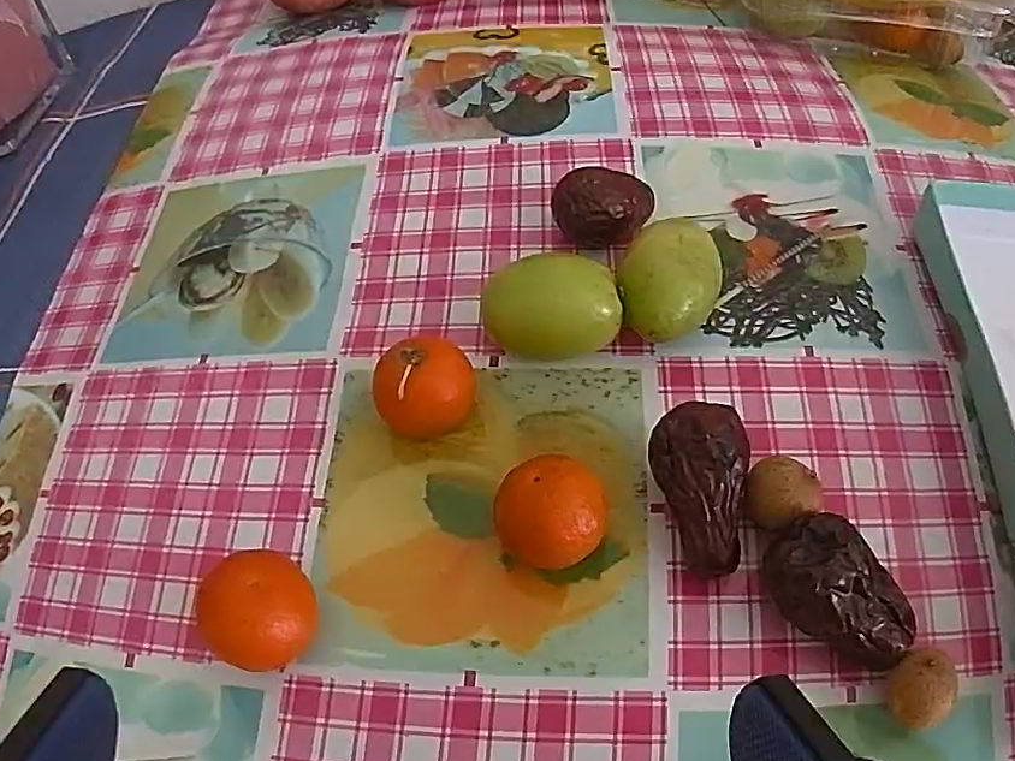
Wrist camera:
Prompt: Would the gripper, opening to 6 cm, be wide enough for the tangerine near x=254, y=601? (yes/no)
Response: yes

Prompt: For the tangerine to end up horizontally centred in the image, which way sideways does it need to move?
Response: right

